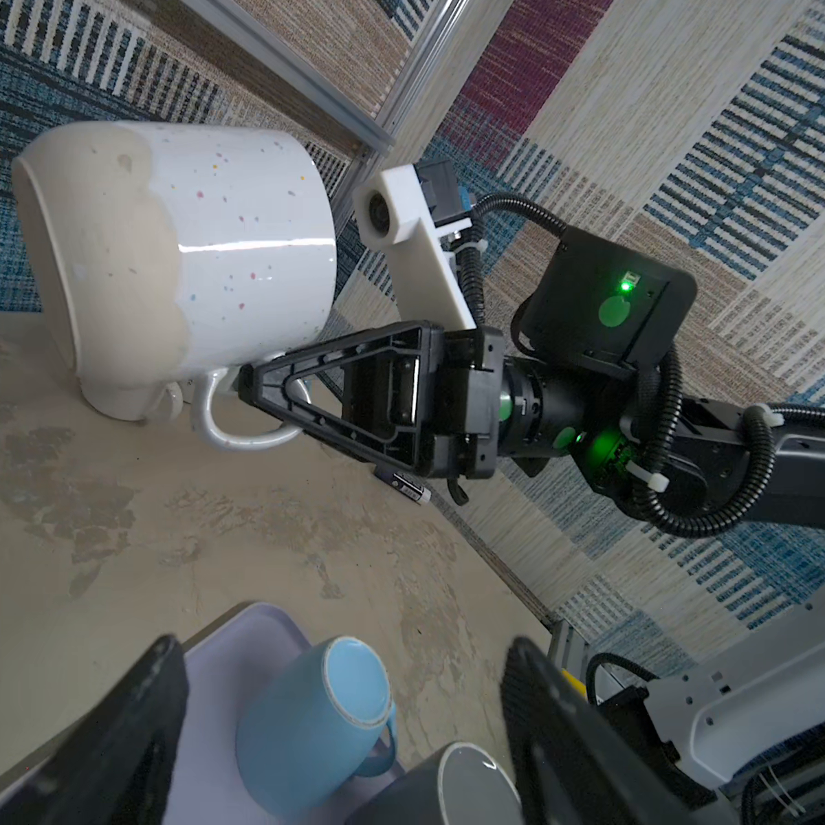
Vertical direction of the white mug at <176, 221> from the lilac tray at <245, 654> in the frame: up
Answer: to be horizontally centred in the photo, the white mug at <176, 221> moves right.
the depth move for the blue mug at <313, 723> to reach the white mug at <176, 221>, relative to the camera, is closer
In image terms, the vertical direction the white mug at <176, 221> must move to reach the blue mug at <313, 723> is down.
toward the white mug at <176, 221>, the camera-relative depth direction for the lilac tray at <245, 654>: closer
